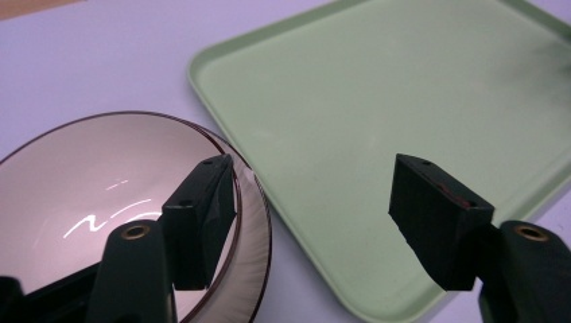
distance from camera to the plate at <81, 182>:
19.7 cm
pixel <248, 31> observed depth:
28.4 cm
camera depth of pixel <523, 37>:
32.0 cm
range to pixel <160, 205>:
19.7 cm
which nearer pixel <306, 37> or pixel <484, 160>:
pixel <484, 160>
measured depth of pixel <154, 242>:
6.3 cm
